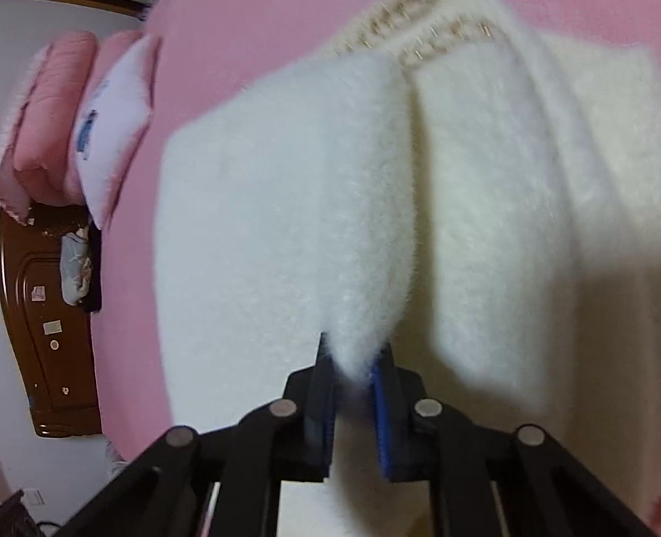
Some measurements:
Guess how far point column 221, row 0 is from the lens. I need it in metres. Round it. Point column 221, row 0 sits about 0.33 metres away.
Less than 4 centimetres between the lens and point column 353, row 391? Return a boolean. false
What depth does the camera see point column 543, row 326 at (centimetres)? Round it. That's 9 centimetres.
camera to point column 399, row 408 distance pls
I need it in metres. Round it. It's about 0.08 metres away.
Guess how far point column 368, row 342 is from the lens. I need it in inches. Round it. 4 inches or so.
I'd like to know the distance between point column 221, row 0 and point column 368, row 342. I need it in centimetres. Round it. They're about 46 centimetres apart.
